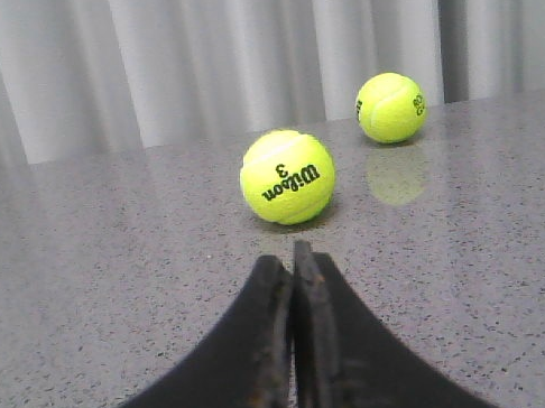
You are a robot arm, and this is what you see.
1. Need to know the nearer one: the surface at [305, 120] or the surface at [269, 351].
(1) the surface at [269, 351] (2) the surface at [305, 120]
(1)
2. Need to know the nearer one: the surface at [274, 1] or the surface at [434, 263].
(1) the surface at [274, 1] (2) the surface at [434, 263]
(2)
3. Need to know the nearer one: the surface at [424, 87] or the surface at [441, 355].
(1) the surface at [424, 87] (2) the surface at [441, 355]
(2)
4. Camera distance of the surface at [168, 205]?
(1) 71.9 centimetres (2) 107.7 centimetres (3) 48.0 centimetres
(3)
